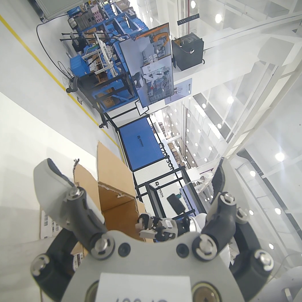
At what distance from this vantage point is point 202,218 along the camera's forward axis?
1.580 ft

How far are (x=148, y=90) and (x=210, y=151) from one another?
661.3cm

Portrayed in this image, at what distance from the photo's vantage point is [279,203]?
7.51m

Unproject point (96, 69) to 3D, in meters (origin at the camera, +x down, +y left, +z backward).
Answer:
(-1.742, 1.163, -2.912)

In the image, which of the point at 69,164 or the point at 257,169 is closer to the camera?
the point at 69,164

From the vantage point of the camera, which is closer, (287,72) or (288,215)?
(287,72)

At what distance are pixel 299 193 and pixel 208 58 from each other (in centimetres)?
840.4

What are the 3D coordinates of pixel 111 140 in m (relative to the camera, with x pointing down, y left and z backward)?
(-0.259, 0.985, -3.437)

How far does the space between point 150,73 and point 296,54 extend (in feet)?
15.11

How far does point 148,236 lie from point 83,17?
212.92 inches

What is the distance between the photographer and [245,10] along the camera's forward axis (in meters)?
5.67

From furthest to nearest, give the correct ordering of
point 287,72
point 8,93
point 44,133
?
point 287,72 > point 8,93 > point 44,133

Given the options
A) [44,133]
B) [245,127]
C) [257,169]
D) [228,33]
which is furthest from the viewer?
[257,169]

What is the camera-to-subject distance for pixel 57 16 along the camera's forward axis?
223.8 centimetres

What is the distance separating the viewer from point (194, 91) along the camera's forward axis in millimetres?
4125

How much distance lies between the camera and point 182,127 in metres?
7.71

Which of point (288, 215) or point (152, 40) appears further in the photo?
point (288, 215)

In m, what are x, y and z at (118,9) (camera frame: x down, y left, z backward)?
(-4.707, 1.106, -4.353)

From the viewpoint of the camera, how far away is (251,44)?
11.595 feet

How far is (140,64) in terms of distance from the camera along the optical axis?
2.40 meters

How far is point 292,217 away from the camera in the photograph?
6.98 meters

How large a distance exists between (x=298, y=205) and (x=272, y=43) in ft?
26.82

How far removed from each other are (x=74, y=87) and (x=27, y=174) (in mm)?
2334
